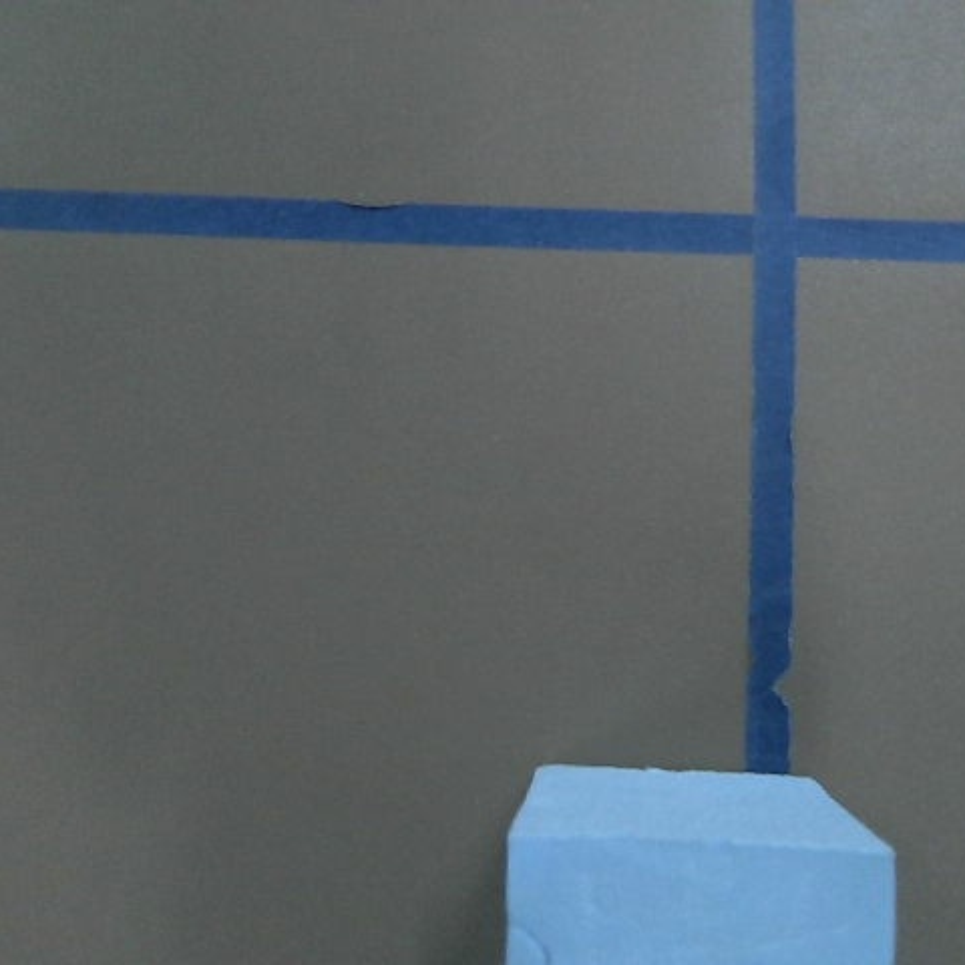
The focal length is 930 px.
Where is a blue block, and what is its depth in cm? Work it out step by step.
Pixel: (636, 865)
Edges: (509, 865), (893, 865)
Span in the image = 893 − 509 = 384 px
True span ≈ 5.9 cm
Depth = focal length × true span ÷ span in the image = 930 × 5.9 ÷ 384 = 14.3 cm
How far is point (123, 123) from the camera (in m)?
0.224
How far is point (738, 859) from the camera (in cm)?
14.3
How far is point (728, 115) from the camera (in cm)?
22.5
